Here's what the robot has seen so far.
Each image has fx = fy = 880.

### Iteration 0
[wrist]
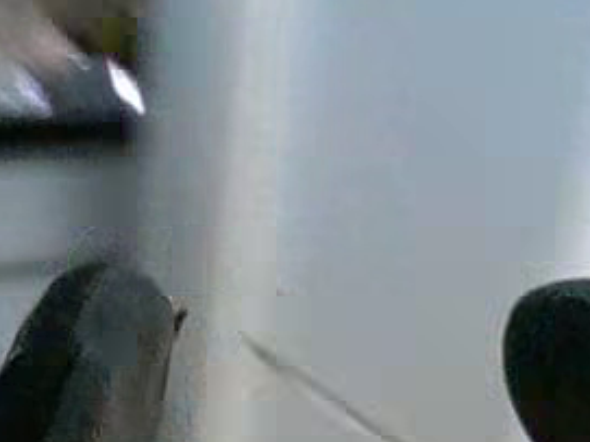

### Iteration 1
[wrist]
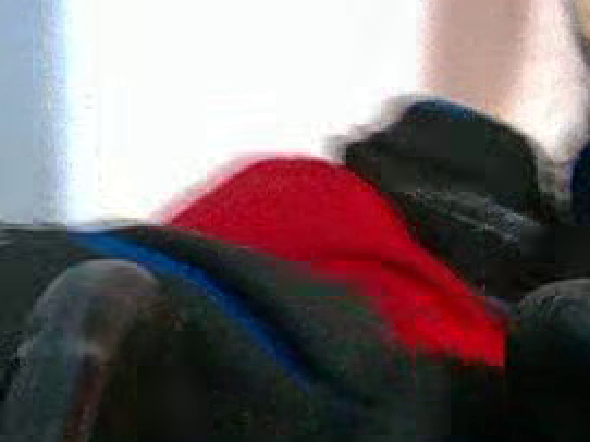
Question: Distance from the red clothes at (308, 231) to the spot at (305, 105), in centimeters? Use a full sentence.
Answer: The real-world distance between the spot at (305, 105) and the red clothes at (308, 231) is approximately 19.3 centimetres.

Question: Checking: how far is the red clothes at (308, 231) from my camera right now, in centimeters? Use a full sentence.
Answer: Relative to the camera, the red clothes at (308, 231) sit at a depth of 18.0 centimetres.

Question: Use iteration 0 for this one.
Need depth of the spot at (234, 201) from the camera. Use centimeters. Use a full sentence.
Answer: Seen from the camera, the spot at (234, 201) lies at a depth of 29.5 centimetres.

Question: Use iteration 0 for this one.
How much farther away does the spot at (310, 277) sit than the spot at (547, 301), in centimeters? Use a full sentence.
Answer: The spot at (310, 277) sits deeper in the scene than the spot at (547, 301), by 17.5 centimetres.

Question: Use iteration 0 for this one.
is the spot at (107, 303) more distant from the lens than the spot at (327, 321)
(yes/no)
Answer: no

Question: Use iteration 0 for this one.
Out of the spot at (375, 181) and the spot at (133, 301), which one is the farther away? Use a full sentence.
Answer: Out of the spot at (375, 181) and the spot at (133, 301), the one further from the camera is the spot at (375, 181).

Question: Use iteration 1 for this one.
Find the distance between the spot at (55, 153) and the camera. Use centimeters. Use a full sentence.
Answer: The spot at (55, 153) has a depth from the camera of 28.3 centimetres.

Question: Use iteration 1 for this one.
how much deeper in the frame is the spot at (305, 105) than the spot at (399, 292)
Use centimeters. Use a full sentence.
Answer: The spot at (305, 105) is farther from the camera than the spot at (399, 292) by 20.2 centimetres.

